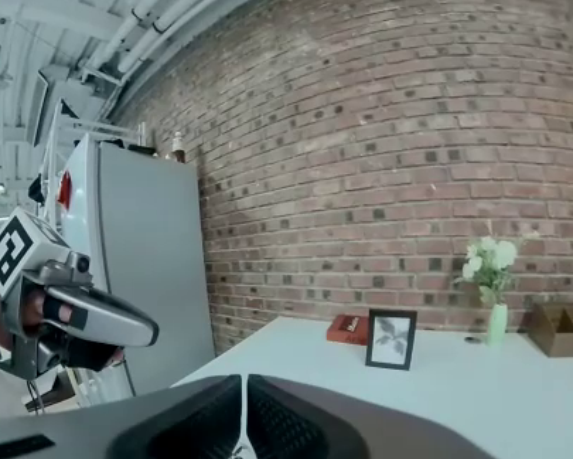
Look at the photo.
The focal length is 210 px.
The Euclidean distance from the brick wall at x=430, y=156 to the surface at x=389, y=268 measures 15.9 inches.
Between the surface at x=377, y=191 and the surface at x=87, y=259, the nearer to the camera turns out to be the surface at x=87, y=259.
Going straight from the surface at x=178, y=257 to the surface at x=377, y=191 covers 33.1 inches.
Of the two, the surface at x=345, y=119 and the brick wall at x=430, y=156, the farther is the surface at x=345, y=119.
